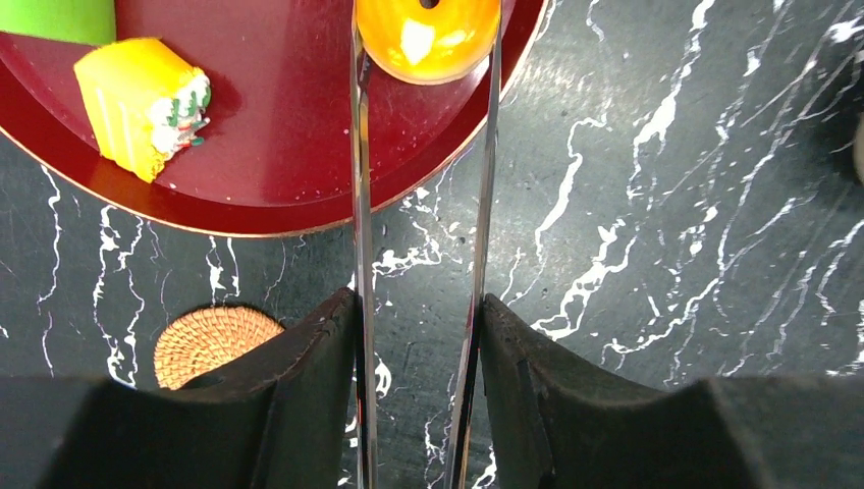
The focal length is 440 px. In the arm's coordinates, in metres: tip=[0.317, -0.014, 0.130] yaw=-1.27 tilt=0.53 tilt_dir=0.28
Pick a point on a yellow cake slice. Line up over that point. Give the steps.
Yellow cake slice: at (145, 91)
Going straight down, the gripper lands at: (416, 210)
Gap right in the picture ≈ -0.119 m
Gap up in the picture ≈ 0.066 m
Picture right, in the arm's axes = (cos(yaw), sin(yaw)) = (cos(-1.27), sin(-1.27)) = (0.296, -0.955)
Picture up, in the arm's axes = (-sin(yaw), cos(yaw)) = (0.955, 0.296)
Move = gap right × picture right + gap up × picture up = -0.119 × (0.296, -0.955) + 0.066 × (0.955, 0.296) = (0.028, 0.133) m
New position = tip + move = (0.317, -0.014) + (0.028, 0.133) = (0.345, 0.119) m
Length of the move = √(0.028² + 0.133²) = 0.136 m
Lined up before the move (within 0.02 m)? 0.136 ≥ 0.02, so no
